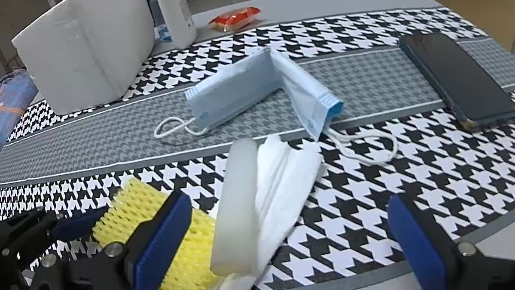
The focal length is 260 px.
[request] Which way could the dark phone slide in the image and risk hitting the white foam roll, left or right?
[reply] left
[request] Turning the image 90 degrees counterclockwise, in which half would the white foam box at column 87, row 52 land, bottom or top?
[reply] bottom
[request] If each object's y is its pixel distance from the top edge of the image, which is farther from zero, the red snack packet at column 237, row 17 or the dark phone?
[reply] the dark phone
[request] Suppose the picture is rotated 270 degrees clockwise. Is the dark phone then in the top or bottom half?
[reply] top
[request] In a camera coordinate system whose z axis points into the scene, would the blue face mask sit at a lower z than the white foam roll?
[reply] no
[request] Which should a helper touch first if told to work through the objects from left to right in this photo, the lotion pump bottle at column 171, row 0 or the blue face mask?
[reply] the lotion pump bottle
